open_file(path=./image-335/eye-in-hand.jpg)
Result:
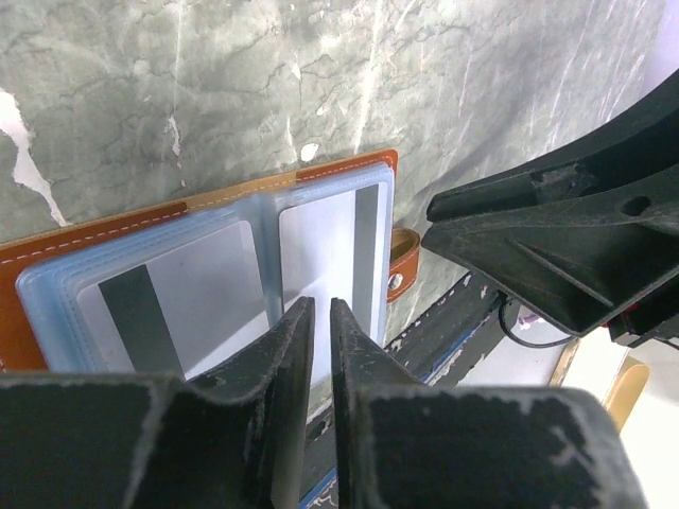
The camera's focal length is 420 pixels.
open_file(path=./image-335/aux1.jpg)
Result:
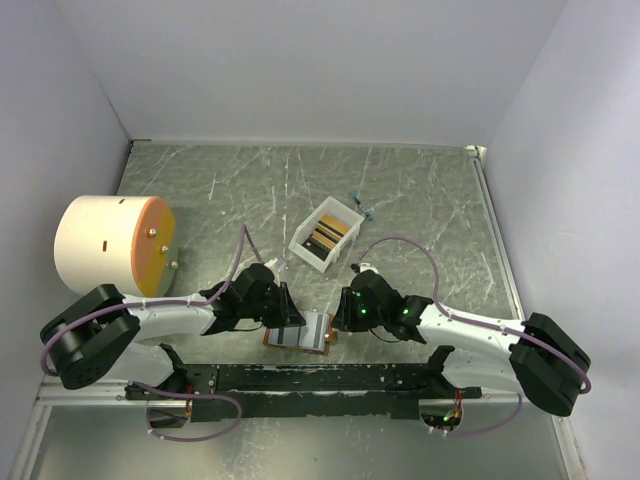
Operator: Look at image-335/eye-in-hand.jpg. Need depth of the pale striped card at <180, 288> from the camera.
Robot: 12.5 cm
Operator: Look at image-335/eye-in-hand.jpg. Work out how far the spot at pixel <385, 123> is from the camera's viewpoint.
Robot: 18.2 cm
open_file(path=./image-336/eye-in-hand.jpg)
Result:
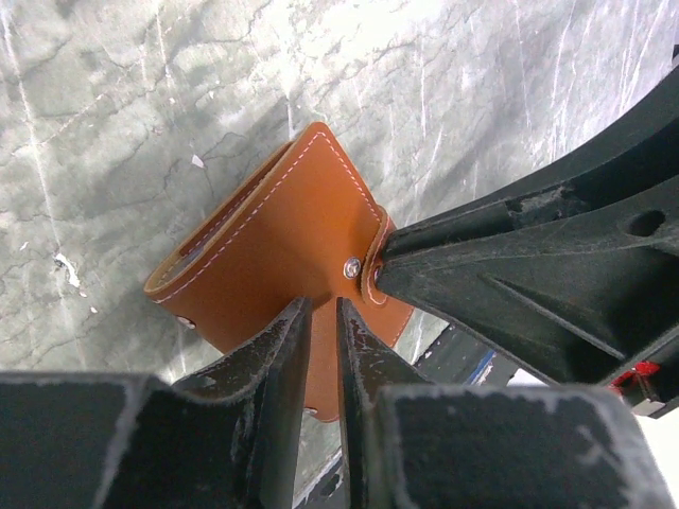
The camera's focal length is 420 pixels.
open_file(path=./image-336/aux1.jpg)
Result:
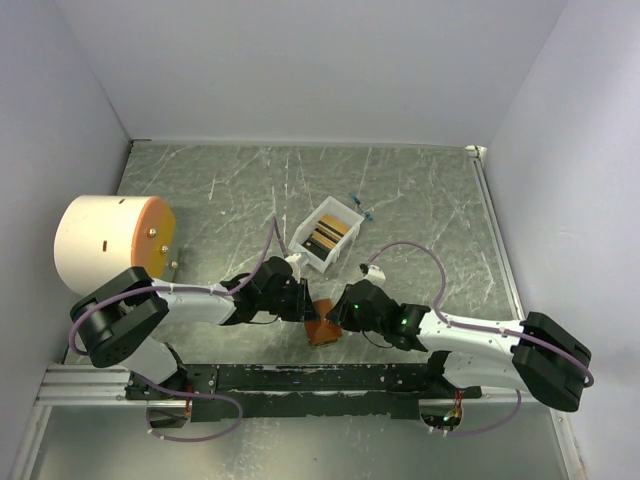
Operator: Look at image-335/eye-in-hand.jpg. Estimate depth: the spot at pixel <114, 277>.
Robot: 10.9 cm
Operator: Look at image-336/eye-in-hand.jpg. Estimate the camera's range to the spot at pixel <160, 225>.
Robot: 12.8 cm
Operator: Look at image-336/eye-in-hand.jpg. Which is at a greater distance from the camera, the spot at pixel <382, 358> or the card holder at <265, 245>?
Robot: The card holder at <265, 245>
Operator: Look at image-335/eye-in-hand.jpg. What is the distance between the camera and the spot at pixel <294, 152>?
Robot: 15.2 cm
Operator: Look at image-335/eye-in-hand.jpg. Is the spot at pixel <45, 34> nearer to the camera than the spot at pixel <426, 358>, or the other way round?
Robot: The spot at pixel <45, 34>
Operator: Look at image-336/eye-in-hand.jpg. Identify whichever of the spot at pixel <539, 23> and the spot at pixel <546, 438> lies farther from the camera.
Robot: The spot at pixel <539, 23>
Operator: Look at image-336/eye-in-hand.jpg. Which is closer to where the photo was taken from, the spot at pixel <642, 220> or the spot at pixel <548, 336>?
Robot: The spot at pixel <642, 220>
